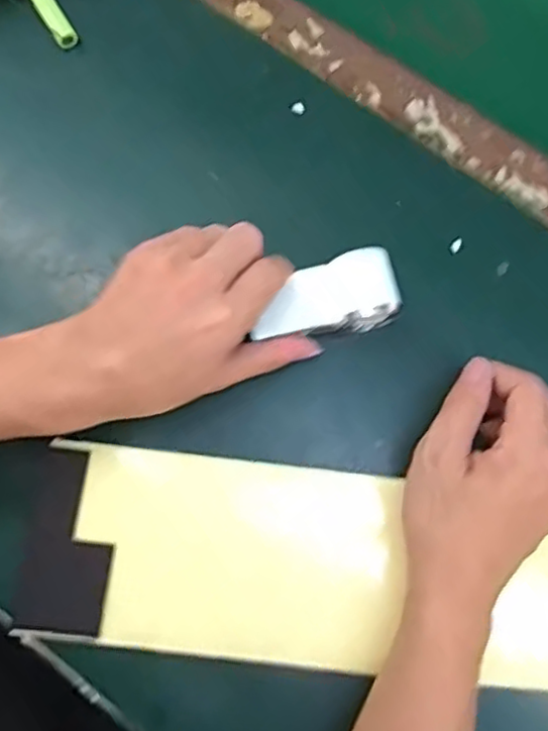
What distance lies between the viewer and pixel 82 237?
1.523 ft

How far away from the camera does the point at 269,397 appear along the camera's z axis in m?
0.428

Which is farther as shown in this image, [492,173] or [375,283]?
[492,173]

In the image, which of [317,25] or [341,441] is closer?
[341,441]

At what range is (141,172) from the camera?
469 mm

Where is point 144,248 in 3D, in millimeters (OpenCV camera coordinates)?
(-74, -68, 392)

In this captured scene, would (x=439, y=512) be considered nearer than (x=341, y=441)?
Yes

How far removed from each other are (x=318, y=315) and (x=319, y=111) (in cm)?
16.3

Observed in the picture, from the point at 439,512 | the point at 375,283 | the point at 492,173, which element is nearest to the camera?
the point at 439,512

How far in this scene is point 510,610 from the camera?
420mm

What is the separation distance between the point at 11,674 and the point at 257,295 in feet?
0.969

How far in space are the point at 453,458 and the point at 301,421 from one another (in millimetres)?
102

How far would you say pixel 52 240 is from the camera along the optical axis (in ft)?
1.519

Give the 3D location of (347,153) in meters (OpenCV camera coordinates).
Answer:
(0.052, -0.150, 0.466)

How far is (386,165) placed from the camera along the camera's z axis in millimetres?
463

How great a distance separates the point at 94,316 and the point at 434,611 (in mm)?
237

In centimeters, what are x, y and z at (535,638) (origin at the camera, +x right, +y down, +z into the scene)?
(15.5, 15.9, 41.4)

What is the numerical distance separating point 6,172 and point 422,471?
1.126 ft

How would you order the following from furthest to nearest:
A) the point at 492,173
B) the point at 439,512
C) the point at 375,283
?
1. the point at 492,173
2. the point at 375,283
3. the point at 439,512

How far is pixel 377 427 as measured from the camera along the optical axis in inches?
16.99

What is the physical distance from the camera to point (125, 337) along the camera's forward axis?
14.69 inches

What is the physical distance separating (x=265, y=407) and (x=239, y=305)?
0.078 metres

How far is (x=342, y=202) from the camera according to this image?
0.461m
